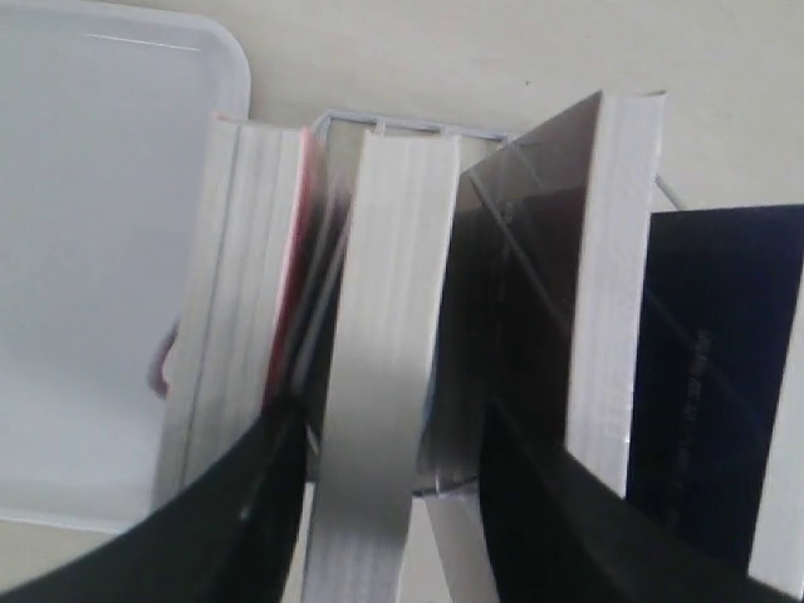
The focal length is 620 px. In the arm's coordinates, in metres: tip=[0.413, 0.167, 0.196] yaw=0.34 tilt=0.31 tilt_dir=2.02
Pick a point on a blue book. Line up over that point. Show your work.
Blue book: pixel (724, 266)
Going straight down, the gripper lands at: (397, 439)
Error right in the picture ~ 0.068 m
Error up in the picture ~ 0.035 m
Picture right, in the arm's axes = (cos(yaw), sin(yaw)) = (cos(0.34), sin(0.34)) = (0.943, 0.333)
Picture up, in the arm's axes = (-sin(yaw), cos(yaw)) = (-0.333, 0.943)
Move = error right * picture right + error up * picture up = 0.068 * (0.943, 0.333) + 0.035 * (-0.333, 0.943) = (0.052, 0.056) m
New position = tip + move = (0.413, 0.167) + (0.052, 0.056) = (0.465, 0.223) m
Distance to move = sqrt(0.052**2 + 0.056**2) = 0.076 m
Lined up already (within 0.02 m)? 0.076 >= 0.02, so no
